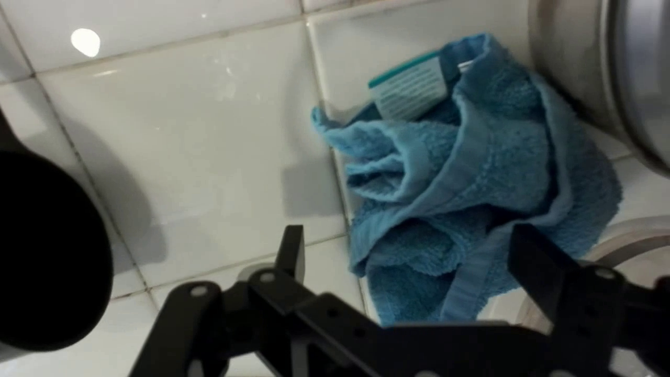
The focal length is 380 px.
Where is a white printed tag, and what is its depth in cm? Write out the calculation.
Pixel: (411, 86)
Opposite edges: (376, 107), (443, 74)
Span in the image = sqrt((443 - 376)^2 + (107 - 74)^2) = 75 px
Real span: about 3.4 cm
Depth = focal length * real span / span in the image = 380 * 3.4 / 75 = 17.2 cm
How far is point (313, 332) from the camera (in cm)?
8.8
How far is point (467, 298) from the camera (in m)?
0.19
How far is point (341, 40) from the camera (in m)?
0.17
